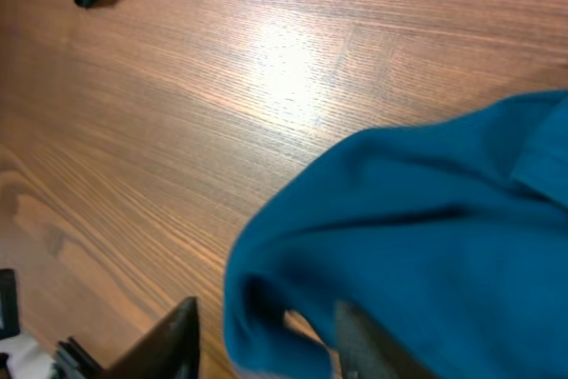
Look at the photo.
- jaw tips to the blue cloth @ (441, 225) forward along the gripper's axis: 11.8 centimeters
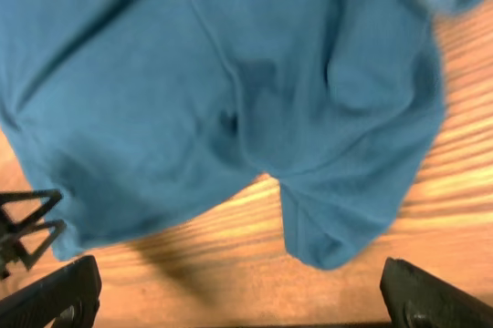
- jaw tips to the fabric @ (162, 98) forward along the gripper's axis: 23.4 centimeters
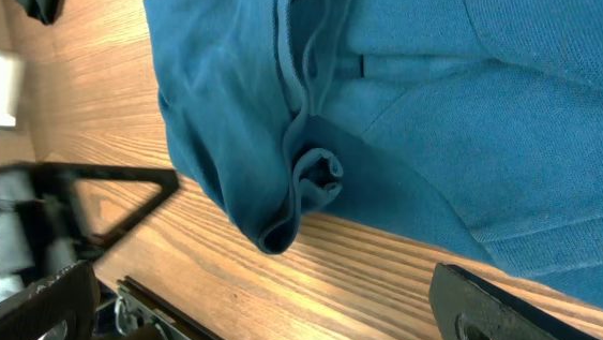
- jaw tips to the blue cloth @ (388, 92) forward along the gripper's axis: 12.7 centimeters
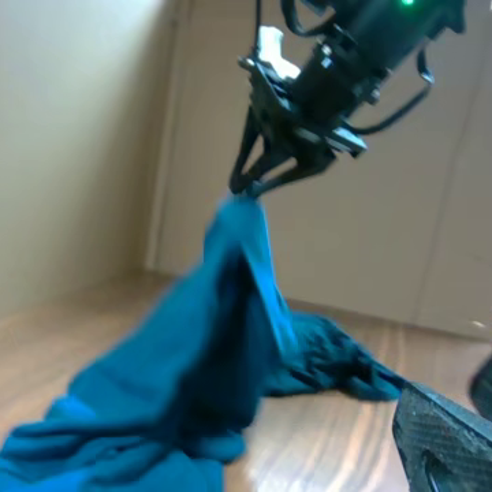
- jaw tips to the cloth @ (138, 432) forward along the gripper's axis: 21.3 centimeters
